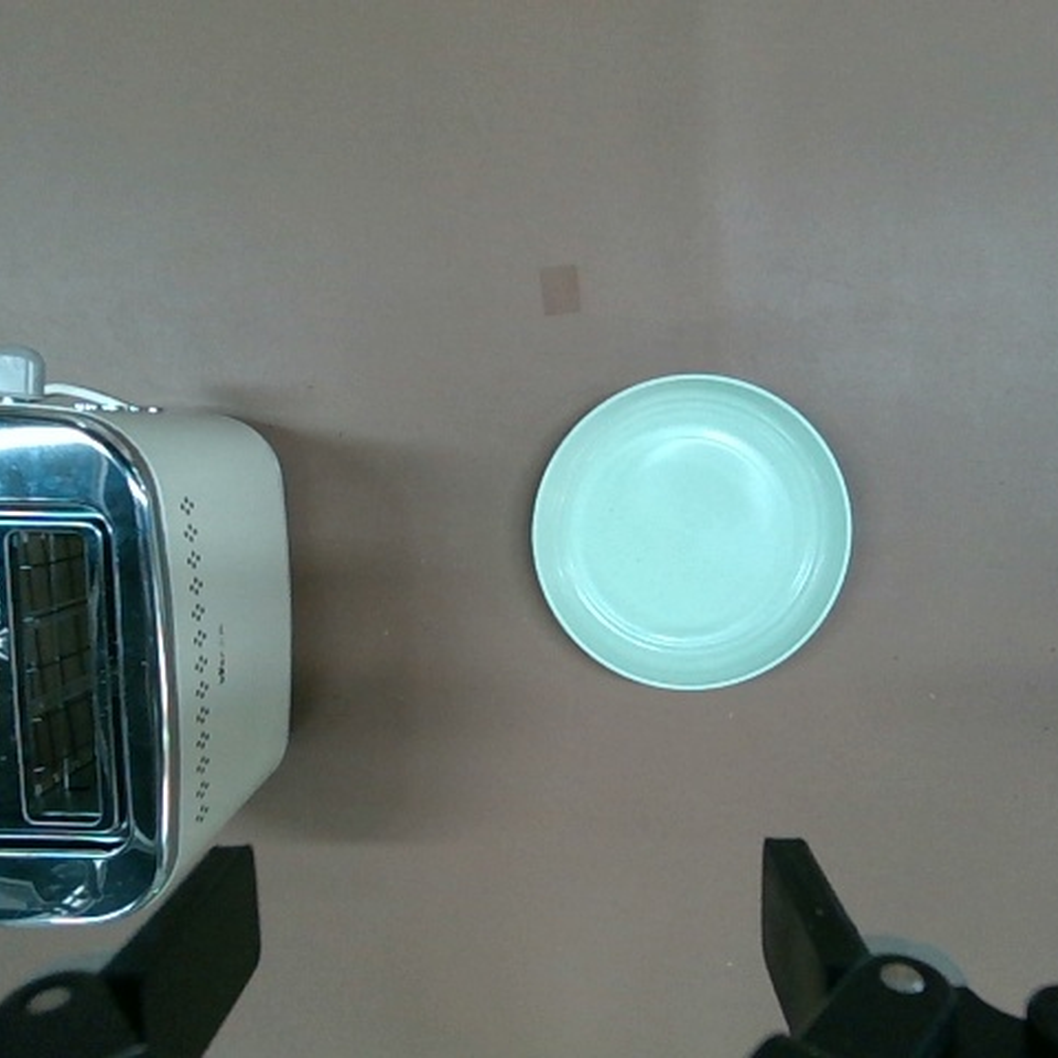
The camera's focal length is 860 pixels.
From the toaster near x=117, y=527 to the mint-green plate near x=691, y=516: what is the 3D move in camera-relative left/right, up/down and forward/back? 280 millimetres to the right / 9 millimetres up / 168 millimetres forward
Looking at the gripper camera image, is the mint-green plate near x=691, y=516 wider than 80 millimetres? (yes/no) yes
